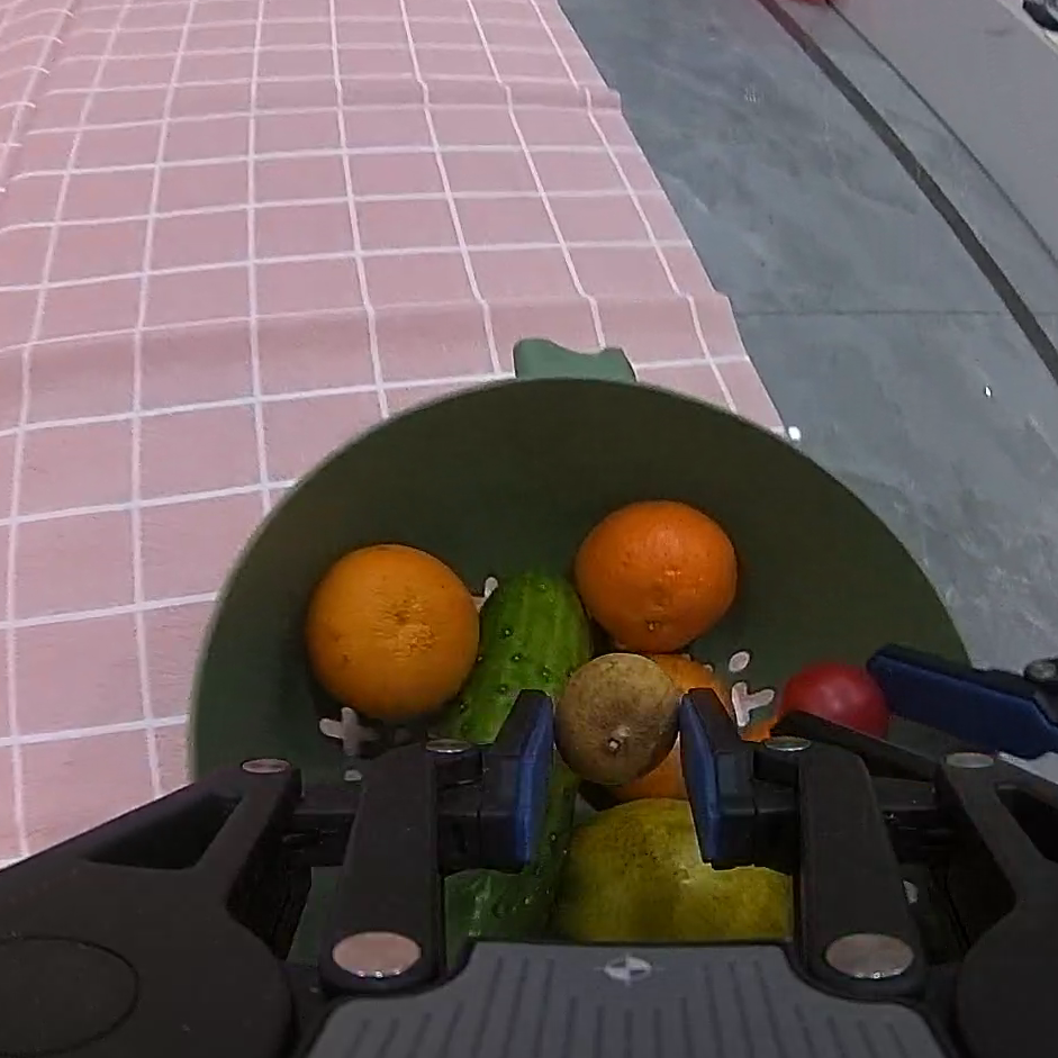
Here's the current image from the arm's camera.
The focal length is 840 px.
### On the screen, to get to the red fruit at pixel (x=831, y=692), which vertical direction does the pink checked cloth at pixel (x=162, y=173) need to take?
down

### Locate the red fruit at pixel (x=831, y=692) first; is the pink checked cloth at pixel (x=162, y=173) on its left or right side in the image?
left

### In this photo, with respect to the orange at pixel (x=394, y=621), does the pink checked cloth at pixel (x=162, y=173) appear left or right?
left

### When the cucumber is moved to the red fruit at pixel (x=831, y=692), does it go right or left in the photo?
right

### Imagine the robot picked up the red fruit at pixel (x=831, y=692) and placed it at the pink checked cloth at pixel (x=162, y=173). Would it have moved the object closer to the camera or farther from the camera?
farther

### In the image, to move the cucumber to the pink checked cloth at pixel (x=162, y=173), is the direction down or up?
up

### From where the camera sits, is the pink checked cloth at pixel (x=162, y=173) farther or closer than the orange at pixel (x=394, y=621)?
farther

### Is the width of the orange at pixel (x=394, y=621) larger than 2.2 centimetres?
Yes.

